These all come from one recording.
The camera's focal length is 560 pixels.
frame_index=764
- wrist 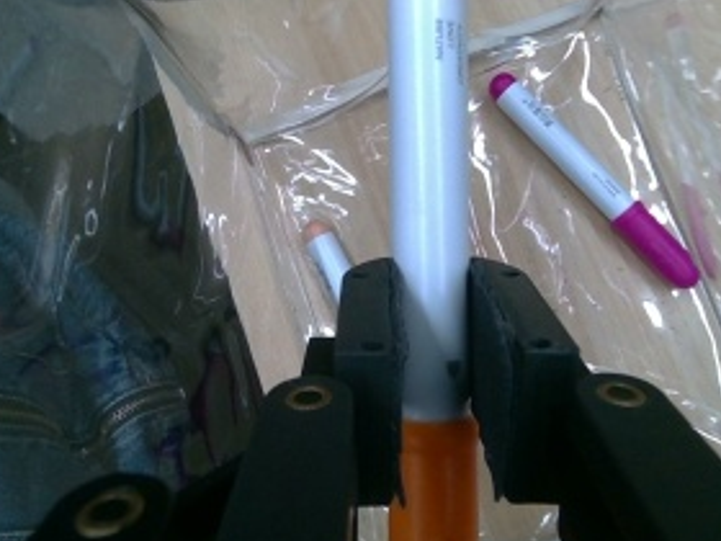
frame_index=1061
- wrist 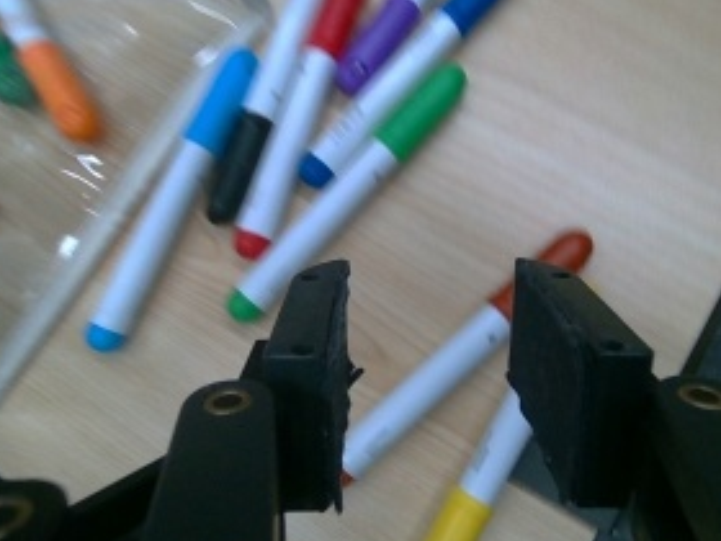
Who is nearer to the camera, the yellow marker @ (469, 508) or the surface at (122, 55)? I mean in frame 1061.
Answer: yellow marker @ (469, 508)
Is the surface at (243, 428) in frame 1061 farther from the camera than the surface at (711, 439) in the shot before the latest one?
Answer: no
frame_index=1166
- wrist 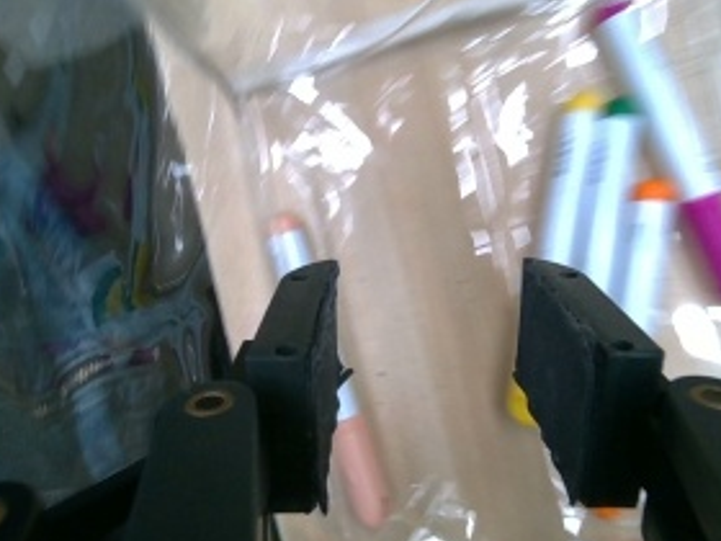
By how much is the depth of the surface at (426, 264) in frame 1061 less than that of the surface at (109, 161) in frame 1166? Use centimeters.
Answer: 7.8
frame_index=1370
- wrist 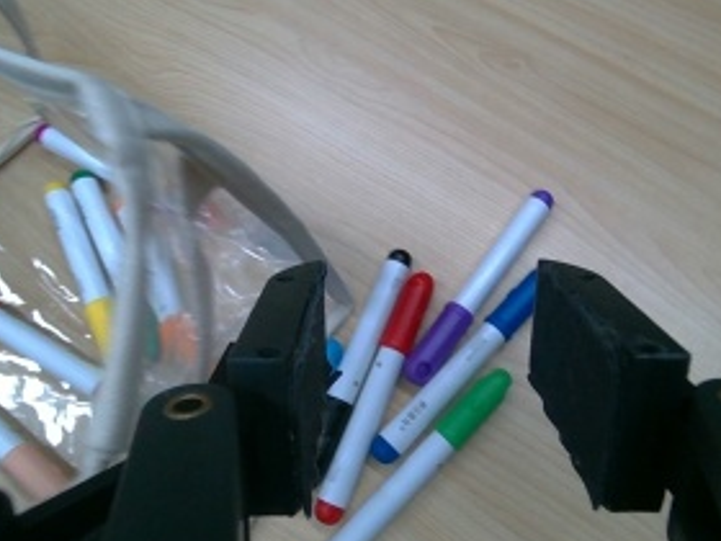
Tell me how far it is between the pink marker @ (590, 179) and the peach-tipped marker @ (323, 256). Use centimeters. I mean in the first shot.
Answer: 13.3
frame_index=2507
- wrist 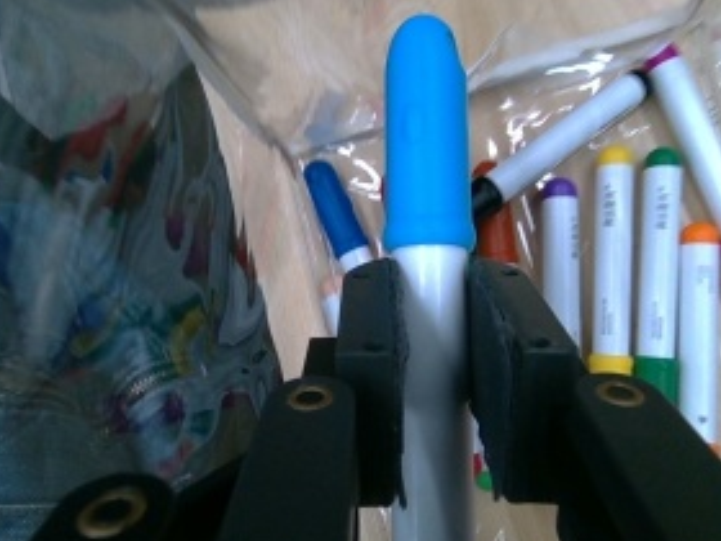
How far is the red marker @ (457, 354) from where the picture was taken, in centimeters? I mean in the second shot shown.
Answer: 20.9
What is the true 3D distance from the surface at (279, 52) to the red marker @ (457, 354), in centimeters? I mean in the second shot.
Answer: 14.3
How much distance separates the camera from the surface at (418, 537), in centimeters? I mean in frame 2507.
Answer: 9.5
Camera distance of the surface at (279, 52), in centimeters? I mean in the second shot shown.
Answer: 23.4
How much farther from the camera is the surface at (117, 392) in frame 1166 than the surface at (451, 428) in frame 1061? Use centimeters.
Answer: 6.5
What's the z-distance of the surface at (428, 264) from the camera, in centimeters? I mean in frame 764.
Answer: 10.9
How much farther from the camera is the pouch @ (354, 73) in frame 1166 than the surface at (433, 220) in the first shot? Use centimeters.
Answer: 13.6
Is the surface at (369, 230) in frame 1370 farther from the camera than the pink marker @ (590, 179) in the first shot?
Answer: yes
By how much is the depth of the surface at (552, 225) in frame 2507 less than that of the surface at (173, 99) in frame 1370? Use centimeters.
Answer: 13.9
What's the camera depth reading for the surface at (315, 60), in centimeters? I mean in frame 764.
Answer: 29.4
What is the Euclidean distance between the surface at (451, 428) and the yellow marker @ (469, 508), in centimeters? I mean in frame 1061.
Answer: 2.9
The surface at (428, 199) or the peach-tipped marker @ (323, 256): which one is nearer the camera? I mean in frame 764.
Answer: surface at (428, 199)
